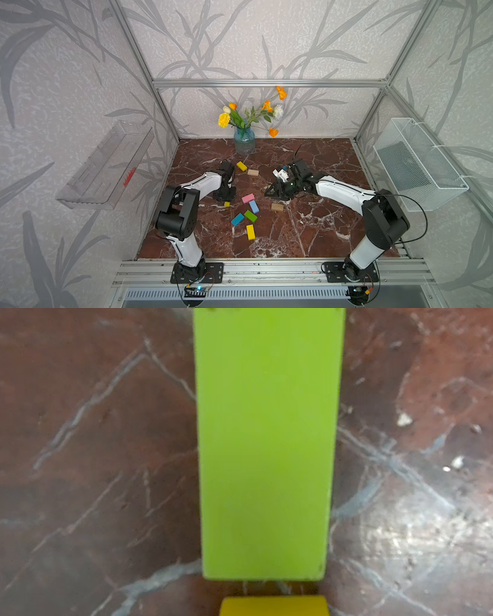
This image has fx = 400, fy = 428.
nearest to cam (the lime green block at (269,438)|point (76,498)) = lime green block at (269,438)
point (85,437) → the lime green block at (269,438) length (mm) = 40
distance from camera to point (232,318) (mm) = 63
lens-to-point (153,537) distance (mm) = 92
